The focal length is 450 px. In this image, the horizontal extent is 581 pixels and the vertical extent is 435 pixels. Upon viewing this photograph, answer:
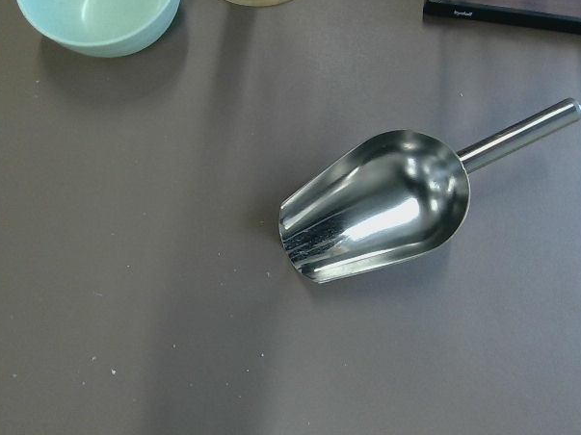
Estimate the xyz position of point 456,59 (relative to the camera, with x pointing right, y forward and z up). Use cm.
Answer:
(14.5, 38.6, 13.9)

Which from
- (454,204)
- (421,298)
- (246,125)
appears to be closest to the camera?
(454,204)

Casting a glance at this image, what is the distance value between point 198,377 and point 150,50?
284 mm

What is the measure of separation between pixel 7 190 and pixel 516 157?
0.431 m

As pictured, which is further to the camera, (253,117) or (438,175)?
(253,117)

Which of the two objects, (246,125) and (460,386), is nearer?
(460,386)

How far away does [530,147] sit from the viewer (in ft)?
1.214

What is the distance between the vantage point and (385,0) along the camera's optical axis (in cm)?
39.8

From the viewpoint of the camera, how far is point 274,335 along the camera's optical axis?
352 mm

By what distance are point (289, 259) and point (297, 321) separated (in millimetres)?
50

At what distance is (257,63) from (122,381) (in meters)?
0.287

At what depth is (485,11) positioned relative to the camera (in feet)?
1.248

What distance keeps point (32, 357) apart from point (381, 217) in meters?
0.296

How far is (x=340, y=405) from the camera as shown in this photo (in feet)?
1.120

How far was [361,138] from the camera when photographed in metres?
0.378

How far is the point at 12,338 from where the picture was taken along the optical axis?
14.16 inches

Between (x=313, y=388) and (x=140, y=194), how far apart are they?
211 millimetres

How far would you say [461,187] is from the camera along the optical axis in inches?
12.78

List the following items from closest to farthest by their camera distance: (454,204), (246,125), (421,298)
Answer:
1. (454,204)
2. (421,298)
3. (246,125)

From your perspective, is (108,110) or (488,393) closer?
(488,393)

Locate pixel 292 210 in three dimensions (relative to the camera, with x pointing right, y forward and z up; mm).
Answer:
(2, 354, 6)

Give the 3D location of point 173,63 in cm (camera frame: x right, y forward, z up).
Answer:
(-10.4, 39.6, 13.8)

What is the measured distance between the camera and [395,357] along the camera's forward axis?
1.134ft
